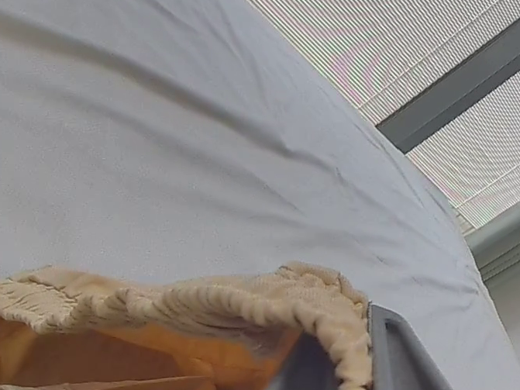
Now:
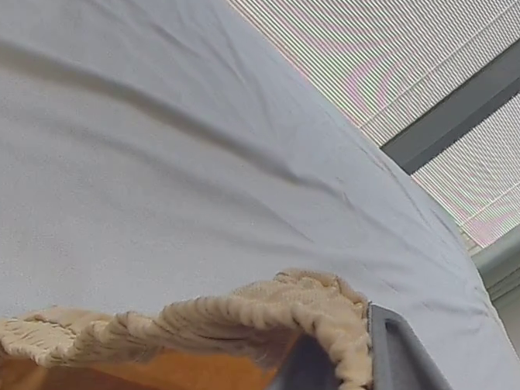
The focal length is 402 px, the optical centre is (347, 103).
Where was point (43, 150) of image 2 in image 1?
[36, 116]
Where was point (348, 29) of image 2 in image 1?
[345, 6]
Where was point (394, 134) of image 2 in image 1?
[390, 113]
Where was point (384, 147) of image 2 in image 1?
[379, 126]
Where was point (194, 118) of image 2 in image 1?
[186, 89]
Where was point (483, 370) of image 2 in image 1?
[472, 346]
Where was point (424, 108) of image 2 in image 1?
[420, 87]
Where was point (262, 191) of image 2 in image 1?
[253, 162]
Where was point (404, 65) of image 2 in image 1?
[400, 44]
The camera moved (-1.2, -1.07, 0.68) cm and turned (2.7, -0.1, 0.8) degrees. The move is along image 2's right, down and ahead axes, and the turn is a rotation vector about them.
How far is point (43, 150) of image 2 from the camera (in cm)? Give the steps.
Match in image 1: (36, 116)
Lens distortion: too large to triangulate
Depth by eye: about 29.9 cm
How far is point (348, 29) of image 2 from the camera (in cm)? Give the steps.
Match in image 1: (345, 6)
Lens distortion: small
With the camera's turn undone = (345, 6) rotated by (-2.7, 0.1, -0.8) degrees = (345, 26)
Parallax in x = 345 - 348 = -3 px, too small to triangulate
Depth by eye: about 133.9 cm
